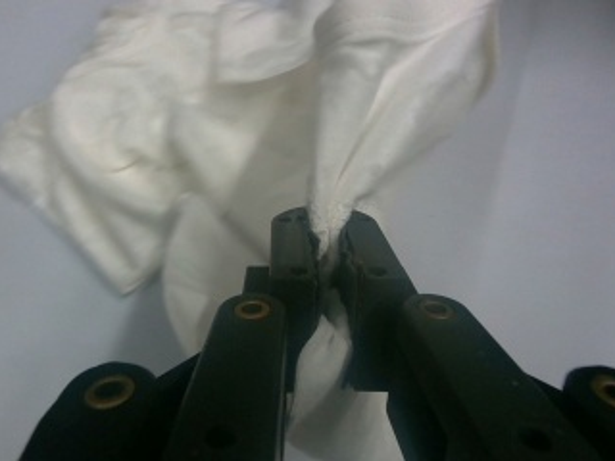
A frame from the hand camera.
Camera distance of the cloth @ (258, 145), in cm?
20.9
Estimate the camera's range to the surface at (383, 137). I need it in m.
0.128
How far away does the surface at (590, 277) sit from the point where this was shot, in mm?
219
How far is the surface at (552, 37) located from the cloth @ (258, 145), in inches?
8.8
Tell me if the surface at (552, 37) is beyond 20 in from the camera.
no
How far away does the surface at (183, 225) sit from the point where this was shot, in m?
0.194
